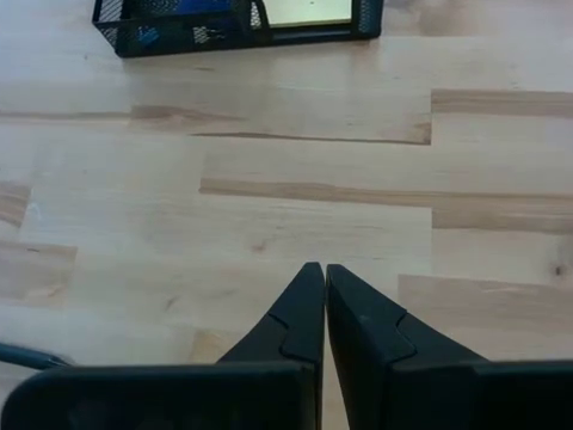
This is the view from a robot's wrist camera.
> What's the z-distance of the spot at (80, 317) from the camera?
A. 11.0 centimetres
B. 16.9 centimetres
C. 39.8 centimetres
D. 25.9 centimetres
D.
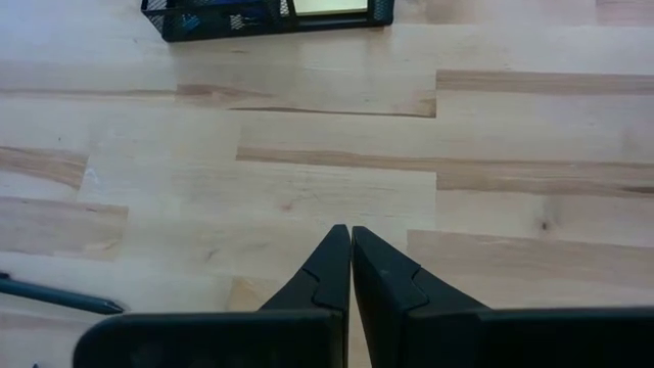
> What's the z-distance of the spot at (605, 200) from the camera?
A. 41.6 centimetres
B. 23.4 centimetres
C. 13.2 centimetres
B.
